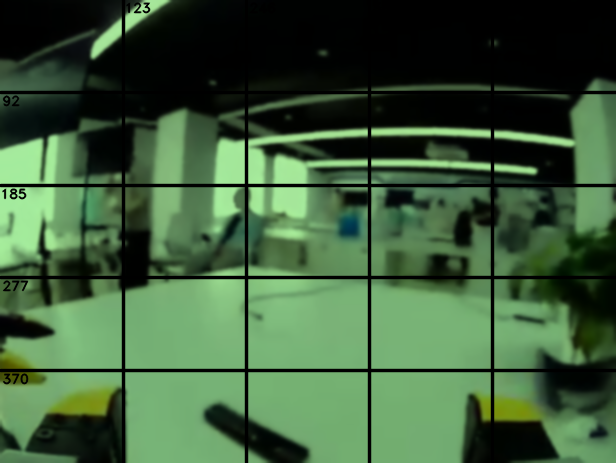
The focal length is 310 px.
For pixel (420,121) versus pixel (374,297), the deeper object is pixel (420,121).
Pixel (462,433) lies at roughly 0.31 meters from the camera.
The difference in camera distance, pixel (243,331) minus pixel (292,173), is -5.11 meters.
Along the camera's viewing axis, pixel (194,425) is 0.33 meters out.
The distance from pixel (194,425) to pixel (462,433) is 0.35 meters.
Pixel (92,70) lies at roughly 2.63 meters from the camera.
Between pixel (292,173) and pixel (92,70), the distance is 3.90 meters.
